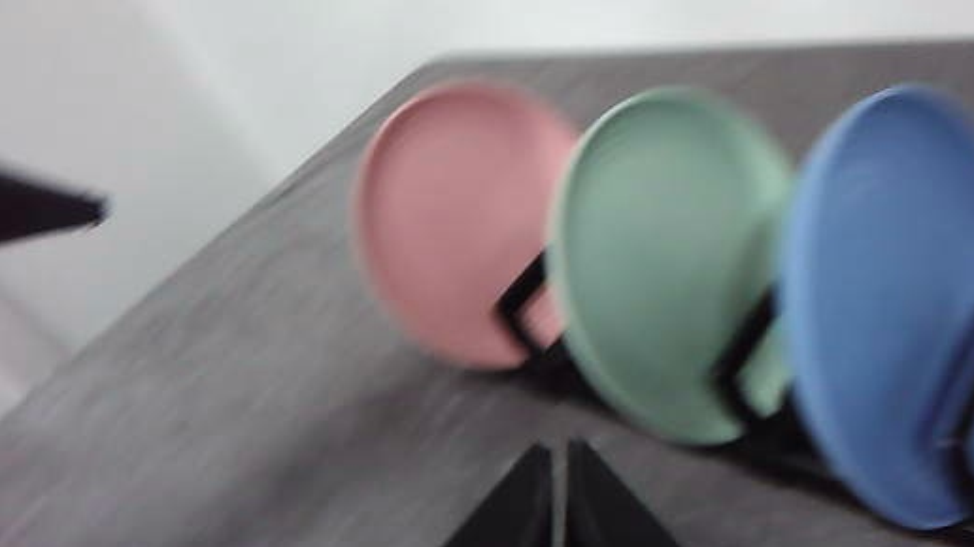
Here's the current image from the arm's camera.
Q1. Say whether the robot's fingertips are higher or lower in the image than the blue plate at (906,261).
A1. lower

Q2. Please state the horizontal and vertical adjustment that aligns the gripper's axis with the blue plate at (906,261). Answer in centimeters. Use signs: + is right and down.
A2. [17.2, 7.7]

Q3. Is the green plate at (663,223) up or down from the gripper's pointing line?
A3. down

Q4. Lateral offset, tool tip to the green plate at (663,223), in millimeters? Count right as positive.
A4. 62

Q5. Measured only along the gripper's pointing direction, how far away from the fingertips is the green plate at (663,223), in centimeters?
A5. 35.9

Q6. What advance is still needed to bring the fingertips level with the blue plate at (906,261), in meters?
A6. 0.286

